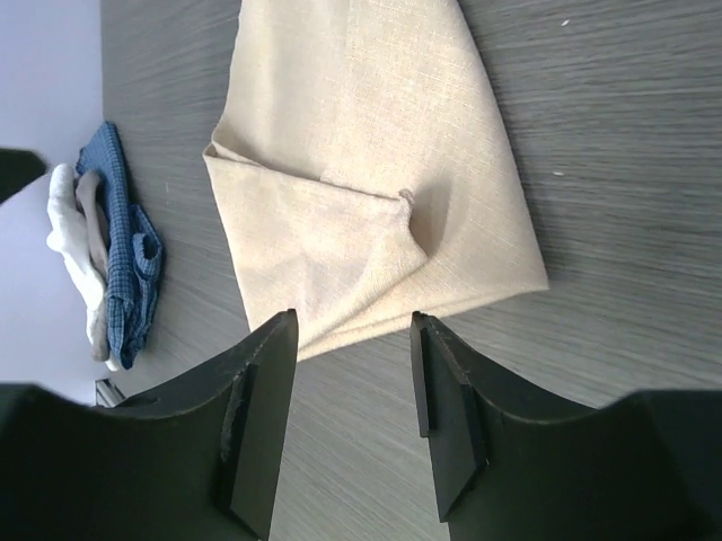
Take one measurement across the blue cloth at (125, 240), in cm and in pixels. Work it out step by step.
Real size ≈ 30.7 cm
Edge pixels: (103, 124), (145, 344)
Size in pixels = √((145 − 103)² + (344 − 124)²) = 224 px
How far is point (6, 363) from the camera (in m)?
0.692
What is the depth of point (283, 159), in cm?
33.6
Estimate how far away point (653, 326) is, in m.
0.173
